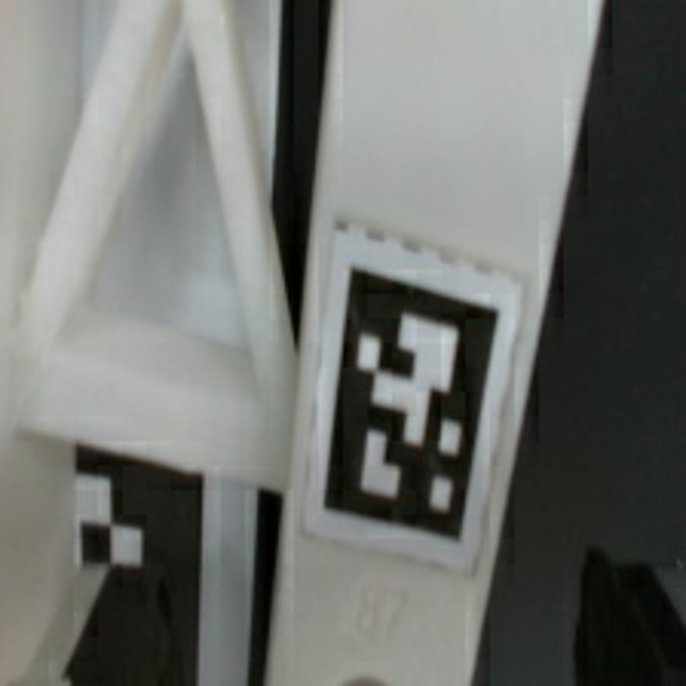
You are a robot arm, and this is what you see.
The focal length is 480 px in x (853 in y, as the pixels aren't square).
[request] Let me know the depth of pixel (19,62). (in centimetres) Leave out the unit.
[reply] 6.9
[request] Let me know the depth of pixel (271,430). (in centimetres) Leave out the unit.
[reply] 7.5
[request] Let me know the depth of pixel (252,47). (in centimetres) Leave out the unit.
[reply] 8.3
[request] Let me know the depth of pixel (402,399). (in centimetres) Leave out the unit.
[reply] 6.6
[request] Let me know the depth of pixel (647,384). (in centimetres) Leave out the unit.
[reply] 10.2
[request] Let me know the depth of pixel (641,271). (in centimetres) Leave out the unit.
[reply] 9.7
